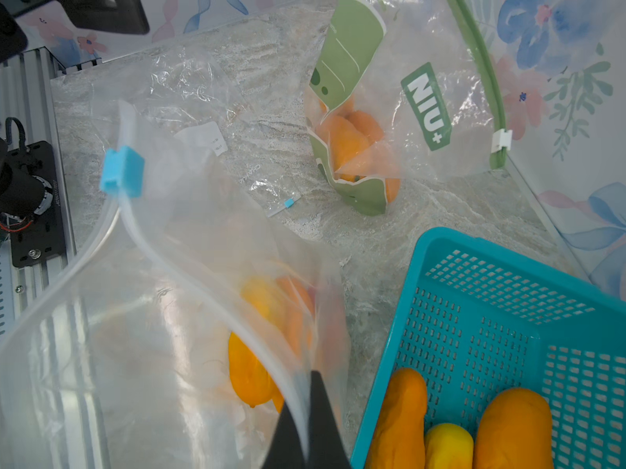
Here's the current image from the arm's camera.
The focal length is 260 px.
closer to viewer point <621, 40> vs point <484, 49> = point <484, 49>
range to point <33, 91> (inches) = 19
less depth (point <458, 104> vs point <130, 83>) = point <458, 104>
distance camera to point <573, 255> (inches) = 17
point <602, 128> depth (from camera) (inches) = 14
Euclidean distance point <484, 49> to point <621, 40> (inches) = 11
